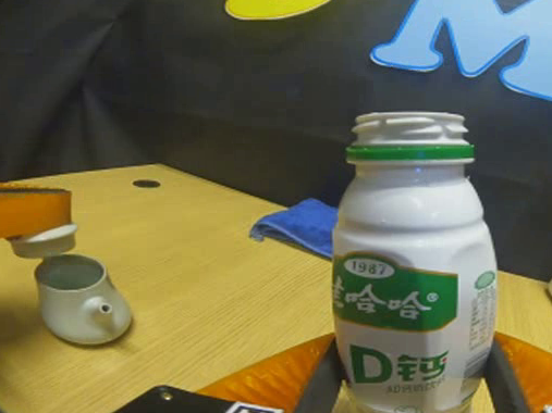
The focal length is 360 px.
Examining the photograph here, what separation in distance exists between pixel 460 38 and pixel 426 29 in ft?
0.180

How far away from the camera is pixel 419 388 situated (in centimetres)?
9.6

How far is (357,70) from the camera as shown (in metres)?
0.529

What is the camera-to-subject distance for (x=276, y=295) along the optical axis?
0.330 m

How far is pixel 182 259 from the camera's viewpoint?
0.374m

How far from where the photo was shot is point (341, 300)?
0.108 m

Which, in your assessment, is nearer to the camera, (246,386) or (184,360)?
(246,386)

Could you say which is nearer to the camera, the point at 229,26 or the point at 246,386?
the point at 246,386

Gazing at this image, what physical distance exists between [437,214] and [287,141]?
0.556 metres

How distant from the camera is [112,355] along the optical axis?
212mm

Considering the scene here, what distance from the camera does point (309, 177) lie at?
24.57 inches

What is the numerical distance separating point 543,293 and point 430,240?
462 mm

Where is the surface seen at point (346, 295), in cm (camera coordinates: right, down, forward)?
(2.1, 3.1, 10.5)

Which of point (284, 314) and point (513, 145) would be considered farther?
point (513, 145)

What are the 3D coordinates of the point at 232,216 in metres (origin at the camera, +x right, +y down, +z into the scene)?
(-0.065, 0.015, 0.528)

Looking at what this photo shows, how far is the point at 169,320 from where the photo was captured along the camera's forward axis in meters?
0.267

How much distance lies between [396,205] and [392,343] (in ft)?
0.156
